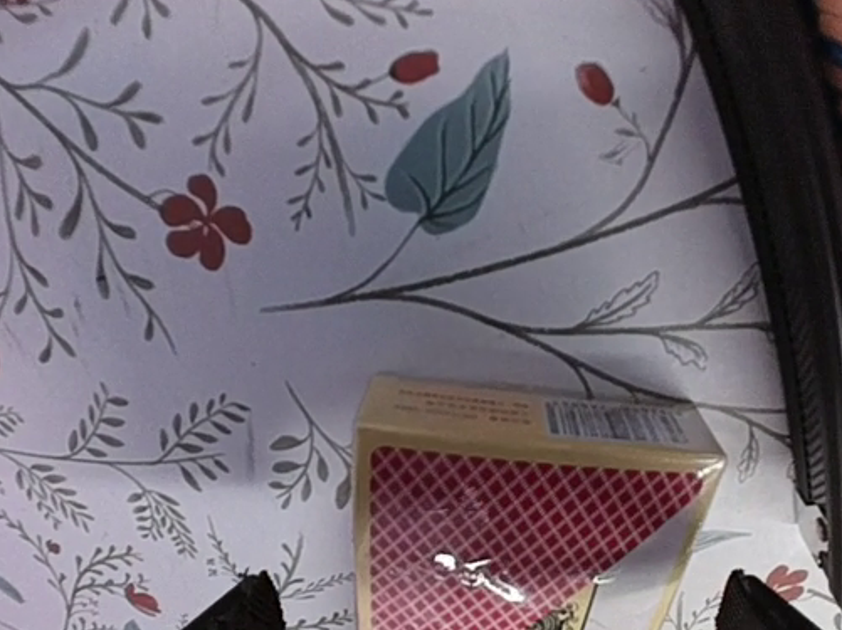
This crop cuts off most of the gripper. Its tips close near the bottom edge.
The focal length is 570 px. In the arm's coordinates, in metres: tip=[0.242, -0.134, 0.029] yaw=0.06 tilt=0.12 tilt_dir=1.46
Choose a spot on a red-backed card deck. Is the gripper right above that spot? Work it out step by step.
Red-backed card deck: at (528, 523)
Where the gripper would land: (500, 584)
Error right in the picture: about 0.005 m
Error up in the picture: about 0.015 m
Picture right, in the arm's axes = (cos(yaw), sin(yaw)) = (cos(0.06), sin(0.06)) = (0.998, 0.060)
Picture up, in the arm's axes = (-sin(yaw), cos(yaw)) = (-0.060, 0.998)
Move = error right * picture right + error up * picture up = 0.005 * (0.998, 0.060) + 0.015 * (-0.060, 0.998) = (0.004, 0.015) m
Target = tip + move = (0.242, -0.134) + (0.004, 0.015) = (0.246, -0.119) m
Length of the move = sqrt(0.004^2 + 0.015^2) = 0.016 m
Lined up (within 0.02 m)? 0.016 < 0.02, so yes
